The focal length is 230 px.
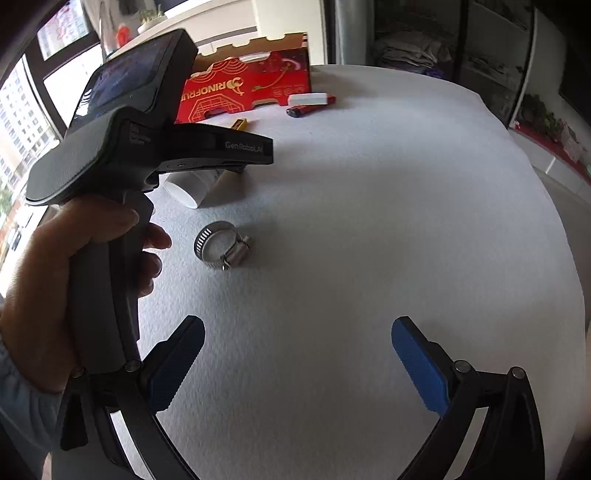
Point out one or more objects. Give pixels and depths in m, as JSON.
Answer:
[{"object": "tabletop", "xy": [369, 240], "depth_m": 0.153}, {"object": "hose clamp", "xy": [222, 246], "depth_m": 0.160}]

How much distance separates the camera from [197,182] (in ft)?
0.552

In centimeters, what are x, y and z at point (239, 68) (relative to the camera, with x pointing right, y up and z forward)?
(-7.5, 23.8, 21.6)

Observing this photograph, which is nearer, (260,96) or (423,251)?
(423,251)

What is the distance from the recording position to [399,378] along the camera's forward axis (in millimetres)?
107

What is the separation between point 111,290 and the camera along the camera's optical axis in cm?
7.7

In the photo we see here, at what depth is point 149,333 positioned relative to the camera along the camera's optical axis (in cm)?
13.3

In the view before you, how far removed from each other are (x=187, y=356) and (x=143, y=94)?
12.4cm

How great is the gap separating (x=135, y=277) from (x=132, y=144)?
7.1cm

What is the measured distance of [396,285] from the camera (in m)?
0.135

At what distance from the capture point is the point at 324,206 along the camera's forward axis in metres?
0.171

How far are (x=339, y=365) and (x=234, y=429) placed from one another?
0.074m

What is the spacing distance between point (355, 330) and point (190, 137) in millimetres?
137

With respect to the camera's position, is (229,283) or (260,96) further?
(260,96)

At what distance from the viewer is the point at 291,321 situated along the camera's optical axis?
13.1 cm

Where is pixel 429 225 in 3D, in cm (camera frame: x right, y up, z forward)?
(10.1, 2.1, 15.4)

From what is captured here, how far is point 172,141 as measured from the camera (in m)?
0.087

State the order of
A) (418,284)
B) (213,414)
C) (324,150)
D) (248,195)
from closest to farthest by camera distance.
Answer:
(213,414), (418,284), (248,195), (324,150)
